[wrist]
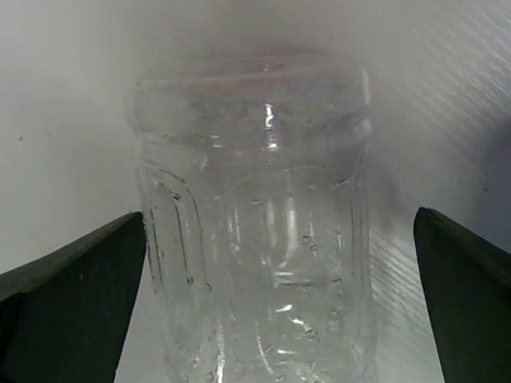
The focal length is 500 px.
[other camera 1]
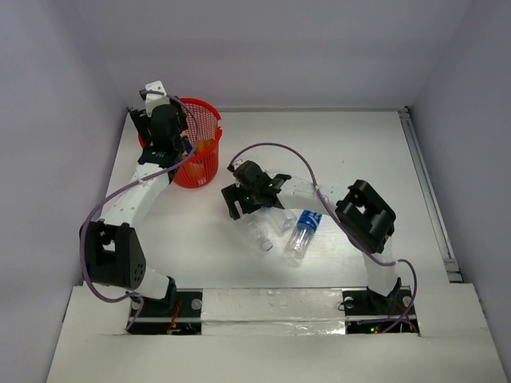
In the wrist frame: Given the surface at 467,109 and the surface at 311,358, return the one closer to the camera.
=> The surface at 467,109.
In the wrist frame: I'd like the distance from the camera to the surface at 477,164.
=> ~6 inches.
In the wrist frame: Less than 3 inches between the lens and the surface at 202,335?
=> Nope.
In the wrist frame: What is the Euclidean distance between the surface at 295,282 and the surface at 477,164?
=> ~3 inches.
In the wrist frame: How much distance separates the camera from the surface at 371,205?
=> ~7 inches.
